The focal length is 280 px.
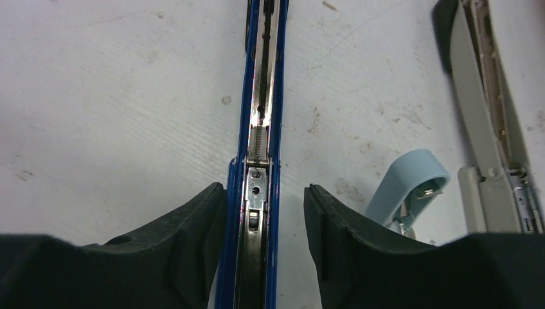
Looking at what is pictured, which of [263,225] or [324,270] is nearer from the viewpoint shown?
[324,270]

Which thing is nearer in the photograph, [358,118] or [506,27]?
[358,118]

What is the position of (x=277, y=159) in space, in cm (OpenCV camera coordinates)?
(0.4, 0.4, 16.6)

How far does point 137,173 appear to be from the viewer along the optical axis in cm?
17.0

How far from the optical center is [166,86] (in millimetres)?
183

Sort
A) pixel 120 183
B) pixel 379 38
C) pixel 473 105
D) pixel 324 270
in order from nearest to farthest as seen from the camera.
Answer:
pixel 324 270 → pixel 120 183 → pixel 473 105 → pixel 379 38

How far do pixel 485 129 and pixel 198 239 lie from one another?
19.5 centimetres

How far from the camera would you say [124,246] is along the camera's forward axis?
0.211 feet

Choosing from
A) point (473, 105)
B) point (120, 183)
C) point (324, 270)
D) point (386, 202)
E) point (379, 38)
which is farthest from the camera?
point (379, 38)

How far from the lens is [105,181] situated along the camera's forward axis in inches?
6.57

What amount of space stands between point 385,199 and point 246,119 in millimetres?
89

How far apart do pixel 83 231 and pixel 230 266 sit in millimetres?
91

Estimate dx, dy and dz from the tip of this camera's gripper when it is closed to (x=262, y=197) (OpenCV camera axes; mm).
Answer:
(-1, 5, 1)

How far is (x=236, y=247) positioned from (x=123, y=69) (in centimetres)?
13.6

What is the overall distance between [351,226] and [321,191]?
4.1 cm

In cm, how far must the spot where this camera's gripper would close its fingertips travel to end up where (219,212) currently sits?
2.9

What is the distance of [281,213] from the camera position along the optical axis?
0.176 meters

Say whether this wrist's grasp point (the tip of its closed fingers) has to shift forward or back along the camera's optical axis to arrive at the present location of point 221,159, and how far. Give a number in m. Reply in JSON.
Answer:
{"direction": "forward", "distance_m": 0.029}

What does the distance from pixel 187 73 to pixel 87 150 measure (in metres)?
0.079

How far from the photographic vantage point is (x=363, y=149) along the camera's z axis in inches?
7.55

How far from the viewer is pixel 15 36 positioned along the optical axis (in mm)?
177

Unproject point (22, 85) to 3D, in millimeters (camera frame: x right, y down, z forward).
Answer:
(-155, -42, 172)

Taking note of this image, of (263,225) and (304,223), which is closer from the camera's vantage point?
(263,225)

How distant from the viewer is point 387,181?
13.5cm

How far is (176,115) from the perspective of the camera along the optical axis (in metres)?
0.180

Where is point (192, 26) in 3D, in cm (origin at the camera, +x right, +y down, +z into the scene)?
(-5.5, -8.9, 19.4)

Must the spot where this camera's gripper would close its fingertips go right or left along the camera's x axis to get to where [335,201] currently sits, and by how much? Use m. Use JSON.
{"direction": "right", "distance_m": 0.029}
